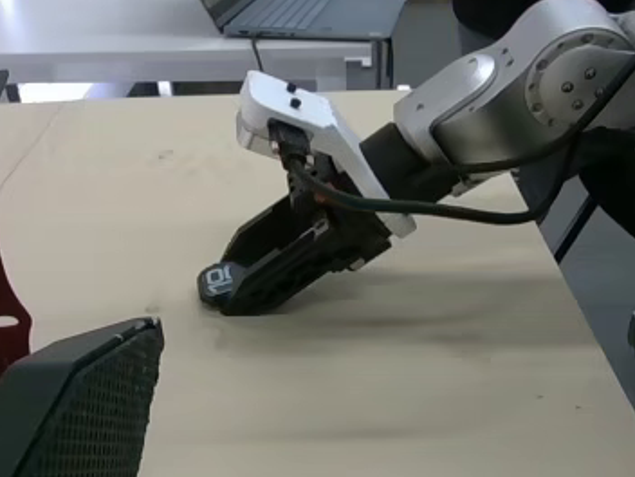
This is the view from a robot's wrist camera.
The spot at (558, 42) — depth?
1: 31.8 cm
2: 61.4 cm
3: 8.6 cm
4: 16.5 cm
1: 31.8 cm
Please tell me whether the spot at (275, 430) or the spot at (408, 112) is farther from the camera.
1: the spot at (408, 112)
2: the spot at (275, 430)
1: the spot at (408, 112)
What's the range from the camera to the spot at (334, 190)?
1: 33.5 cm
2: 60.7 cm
1: 33.5 cm
